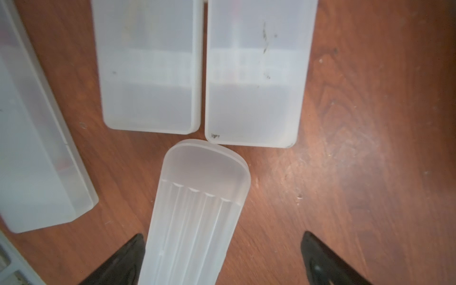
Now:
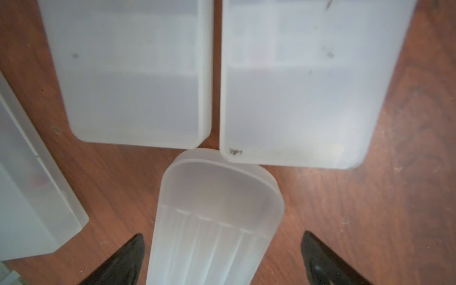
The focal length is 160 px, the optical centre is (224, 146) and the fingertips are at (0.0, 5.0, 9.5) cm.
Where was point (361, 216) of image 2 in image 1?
[310, 192]
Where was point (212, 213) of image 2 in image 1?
[199, 185]
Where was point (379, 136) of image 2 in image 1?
[314, 131]
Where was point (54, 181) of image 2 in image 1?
[76, 164]
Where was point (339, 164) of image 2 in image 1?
[281, 144]
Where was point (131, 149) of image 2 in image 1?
[139, 139]
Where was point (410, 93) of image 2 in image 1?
[329, 103]
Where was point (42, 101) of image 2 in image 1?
[75, 104]
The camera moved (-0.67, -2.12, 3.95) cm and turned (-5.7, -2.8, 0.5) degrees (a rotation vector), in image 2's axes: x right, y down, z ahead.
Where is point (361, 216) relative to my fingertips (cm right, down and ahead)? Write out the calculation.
Same point in image 1: (310, 192)
Lens distortion: small
Without the rotation = (310, 192) rotated by (5.7, 2.8, -0.5) degrees = (319, 175)
Shift in x = 319 − 361 = -42 px
Pixels from centre = 319 − 224 = 95 px
Depth = (focal length × move right − pixels from centre × move ahead) ÷ shift = (160 × (-0.67) − 95 × 3.95) ÷ (-42) = (-107.2 − 375.25) ÷ (-42) = -482.45 ÷ (-42) = 11.5 cm
Right of the camera ≈ 9.9 cm
Down from the camera ≈ 4.7 cm
Offset = (right, down, depth) − fingertips = (9.9, 4.7, 11.5) − (0.0, 5.0, 9.5) = (9.9, -0.3, 2.0) cm
Between the fingers? no
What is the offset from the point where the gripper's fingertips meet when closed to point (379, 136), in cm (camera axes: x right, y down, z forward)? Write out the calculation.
Same point in image 1: (314, 131)
Lens distortion: small
Without the rotation = (314, 131) rotated by (5.7, 2.8, -0.5) degrees = (326, 113)
Shift in x = 326 − 379 = -53 px
Pixels from centre = 326 − 224 = 102 px
Depth = (focal length × move right − pixels from centre × move ahead) ÷ shift = (160 × (-0.67) − 102 × 3.95) ÷ (-53) = (-107.2 − 402.9) ÷ (-53) = -510.1 ÷ (-53) = 9.6 cm
Right of the camera = (x − centre x) × depth ÷ focal length = (379 − 224) × 9.6 ÷ 160 = 9.3 cm
Down from the camera = (y − centre y) × depth ÷ focal length = (136 − 146) × 9.6 ÷ 160 = -0.6 cm
Offset = (right, down, depth) − fingertips = (9.3, -0.6, 9.6) − (0.0, 5.0, 9.5) = (9.3, -5.6, 0.1) cm
Between the fingers? no
